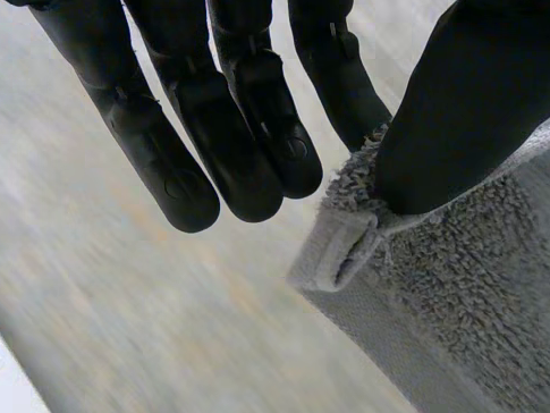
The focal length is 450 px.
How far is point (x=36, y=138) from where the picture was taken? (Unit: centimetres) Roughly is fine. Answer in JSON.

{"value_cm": 58}

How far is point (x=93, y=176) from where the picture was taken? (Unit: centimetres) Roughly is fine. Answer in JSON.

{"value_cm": 57}

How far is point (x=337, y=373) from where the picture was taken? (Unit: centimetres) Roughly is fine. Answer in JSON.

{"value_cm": 52}

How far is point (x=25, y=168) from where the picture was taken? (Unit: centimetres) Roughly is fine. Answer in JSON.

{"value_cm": 58}

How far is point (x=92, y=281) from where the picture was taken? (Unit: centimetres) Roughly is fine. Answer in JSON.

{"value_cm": 56}

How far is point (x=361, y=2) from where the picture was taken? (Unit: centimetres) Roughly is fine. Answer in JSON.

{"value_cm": 54}

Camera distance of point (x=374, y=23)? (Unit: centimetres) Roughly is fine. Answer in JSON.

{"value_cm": 54}

